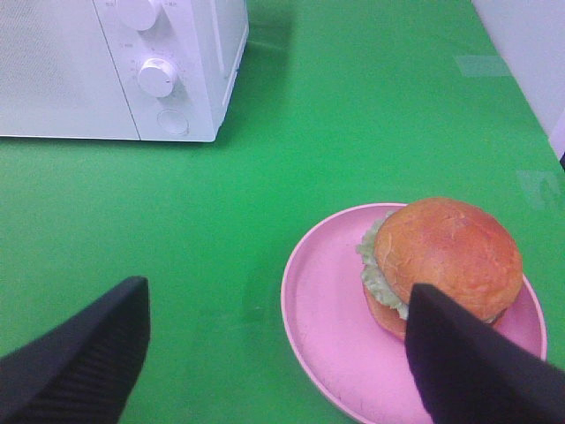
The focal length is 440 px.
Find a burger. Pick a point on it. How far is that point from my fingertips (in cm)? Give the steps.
Where the fingertips would meet: at (283, 310), depth ≈ 12.0 cm
Burger: at (446, 256), depth ≈ 30.4 cm
Ahead = object depth − fingertip depth = 30.4 − 12.0 = 18.4 cm
Right of the fingertips ≈ 11.1 cm
Down from the fingertips ≈ 1.0 cm
Distance = √(ahead² + right² + down²) = √(18.4² + 11.1² + 1.0²) = 21.5 cm
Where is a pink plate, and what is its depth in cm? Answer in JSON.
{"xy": [327, 299], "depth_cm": 39.0}
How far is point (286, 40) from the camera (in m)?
0.707
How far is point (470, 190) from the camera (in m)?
0.477
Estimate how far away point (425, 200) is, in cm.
35.0
